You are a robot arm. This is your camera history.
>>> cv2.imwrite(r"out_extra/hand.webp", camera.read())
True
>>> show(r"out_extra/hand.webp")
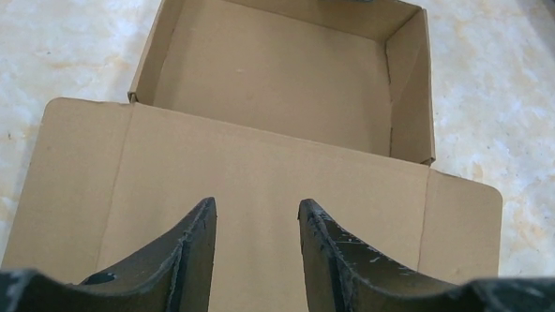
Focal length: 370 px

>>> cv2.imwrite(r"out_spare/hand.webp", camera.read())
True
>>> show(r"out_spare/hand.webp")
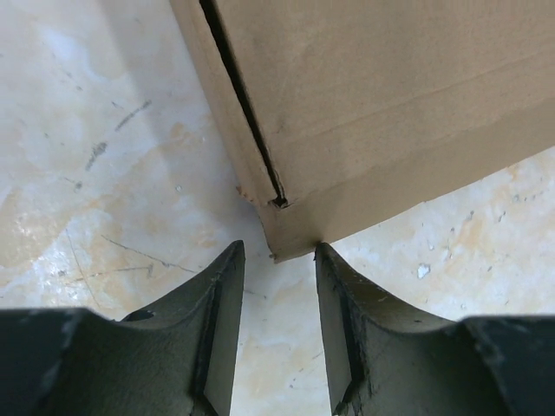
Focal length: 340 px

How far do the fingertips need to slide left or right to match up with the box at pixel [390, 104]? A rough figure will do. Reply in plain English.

Just about 34 millimeters to the right.

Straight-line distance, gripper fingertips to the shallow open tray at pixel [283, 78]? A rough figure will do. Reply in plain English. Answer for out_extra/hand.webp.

268 millimeters in a straight line.

